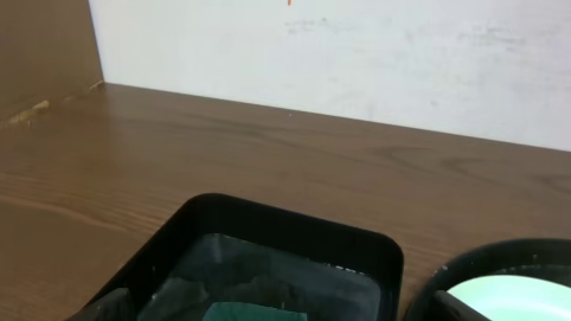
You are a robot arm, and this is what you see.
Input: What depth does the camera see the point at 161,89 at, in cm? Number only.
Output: 68.5
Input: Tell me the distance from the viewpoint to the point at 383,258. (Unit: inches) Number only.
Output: 12.2
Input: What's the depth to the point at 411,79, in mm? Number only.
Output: 558
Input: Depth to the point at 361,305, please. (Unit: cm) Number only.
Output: 29.8
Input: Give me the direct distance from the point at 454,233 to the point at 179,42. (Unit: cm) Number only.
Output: 50.0
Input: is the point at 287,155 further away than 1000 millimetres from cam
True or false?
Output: false
